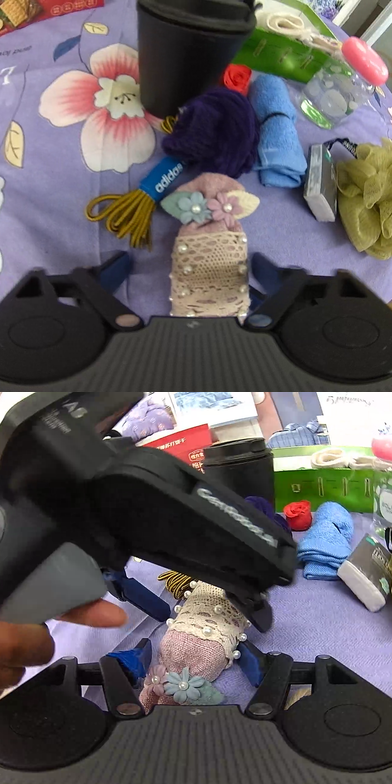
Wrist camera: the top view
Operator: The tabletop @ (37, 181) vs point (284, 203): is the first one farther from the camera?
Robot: no
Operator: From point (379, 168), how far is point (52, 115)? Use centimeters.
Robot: 30.8 centimeters
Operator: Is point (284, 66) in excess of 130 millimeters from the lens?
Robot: yes
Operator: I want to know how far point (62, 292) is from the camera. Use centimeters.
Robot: 7.3 centimeters
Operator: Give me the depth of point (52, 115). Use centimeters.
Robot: 16.9 centimeters
